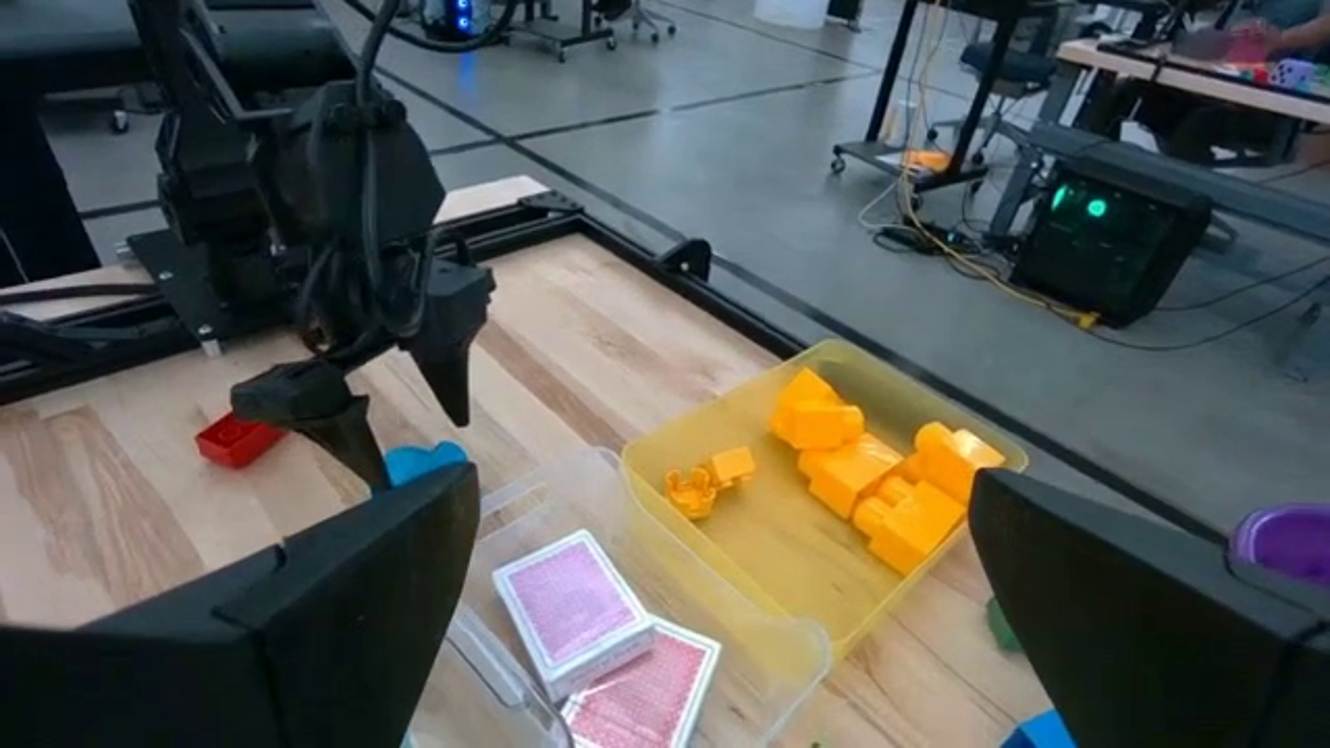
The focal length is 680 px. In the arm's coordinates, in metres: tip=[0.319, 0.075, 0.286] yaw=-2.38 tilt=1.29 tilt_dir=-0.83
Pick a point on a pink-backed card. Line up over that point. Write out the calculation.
Pink-backed card: pixel (634, 713)
Spot straight below the gripper: below the picture
Error right in the picture ~ -0.004 m
Error up in the picture ~ 0.103 m
Picture right, in the arm's axes = (cos(yaw), sin(yaw)) = (cos(-2.38), sin(-2.38)) = (-0.724, -0.690)
Picture up, in the arm's axes = (-sin(yaw), cos(yaw)) = (0.690, -0.724)
Move = error right * picture right + error up * picture up = -0.004 * (-0.724, -0.690) + 0.103 * (0.690, -0.724) = (0.074, -0.072) m
Target = tip + move = (0.319, 0.075) + (0.074, -0.072) = (0.393, 0.003) m
Distance to move = sqrt(0.074**2 + (-0.072)**2) = 0.103 m
Lined up already (within 0.02 m)? 0.103 >= 0.02, so no
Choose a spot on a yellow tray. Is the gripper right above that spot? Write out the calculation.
Yellow tray: pixel (786, 551)
Spot straight below the gripper: below the picture
Error right in the picture ~ 0.102 m
Error up in the picture ~ 0.239 m
Picture right, in the arm's axes = (cos(yaw), sin(yaw)) = (cos(-2.38), sin(-2.38)) = (-0.724, -0.690)
Picture up, in the arm's axes = (-sin(yaw), cos(yaw)) = (0.690, -0.724)
Move = error right * picture right + error up * picture up = 0.102 * (-0.724, -0.690) + 0.239 * (0.690, -0.724) = (0.091, -0.243) m
Target = tip + move = (0.319, 0.075) + (0.091, -0.243) = (0.410, -0.168) m
Distance to move = sqrt(0.091**2 + (-0.243)**2) = 0.259 m
Lined up (within 0.02 m)? 0.259 >= 0.02, so no
